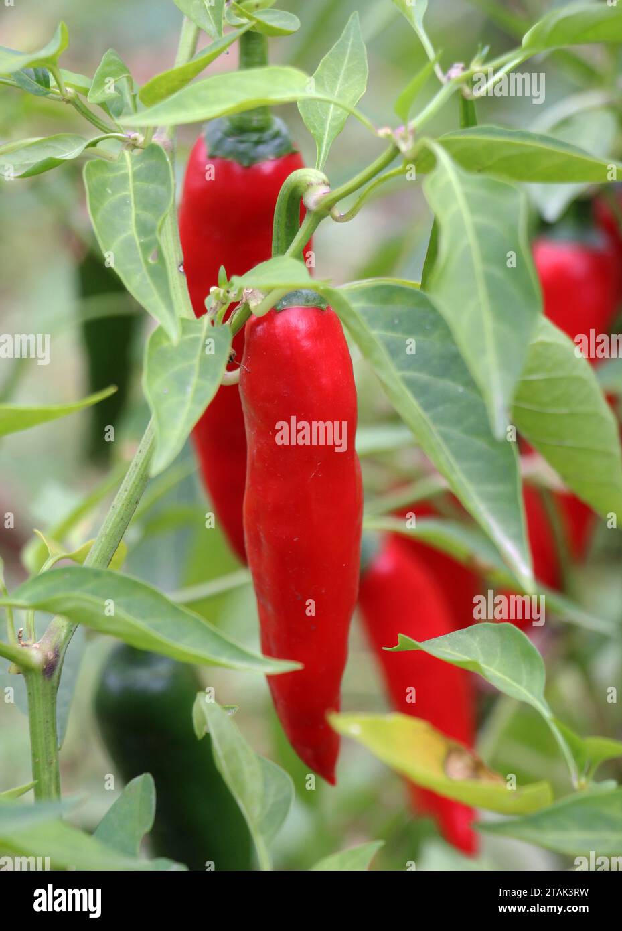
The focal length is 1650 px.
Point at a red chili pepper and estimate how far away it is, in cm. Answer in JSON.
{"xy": [236, 245], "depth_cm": 44.9}
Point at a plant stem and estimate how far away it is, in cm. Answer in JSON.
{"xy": [65, 630], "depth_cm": 40.0}
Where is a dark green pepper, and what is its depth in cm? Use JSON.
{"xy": [169, 759], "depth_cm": 52.5}
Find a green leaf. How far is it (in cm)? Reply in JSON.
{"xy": [441, 407], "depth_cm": 36.2}
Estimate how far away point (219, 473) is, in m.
0.482
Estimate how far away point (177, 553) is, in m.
0.649
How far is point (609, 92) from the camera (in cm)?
65.1
